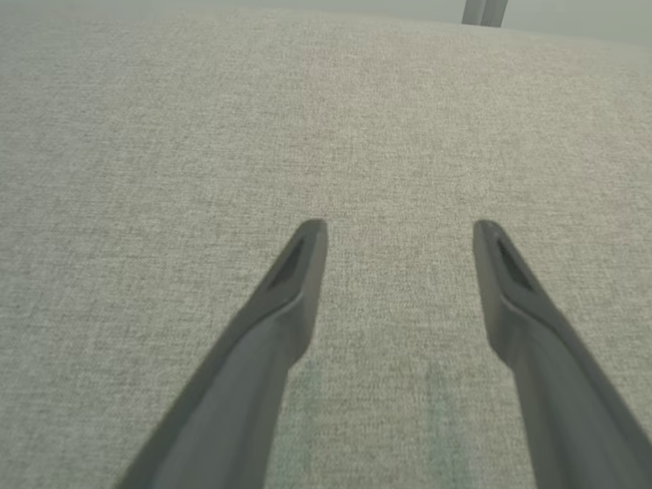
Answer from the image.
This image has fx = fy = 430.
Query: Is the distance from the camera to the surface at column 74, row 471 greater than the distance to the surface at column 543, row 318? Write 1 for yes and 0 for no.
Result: 1
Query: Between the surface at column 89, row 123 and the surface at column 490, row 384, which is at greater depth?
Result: surface at column 89, row 123
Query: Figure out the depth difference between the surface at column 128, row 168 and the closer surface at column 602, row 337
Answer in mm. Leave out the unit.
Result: 58
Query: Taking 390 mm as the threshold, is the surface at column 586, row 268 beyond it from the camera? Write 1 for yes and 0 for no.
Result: 0
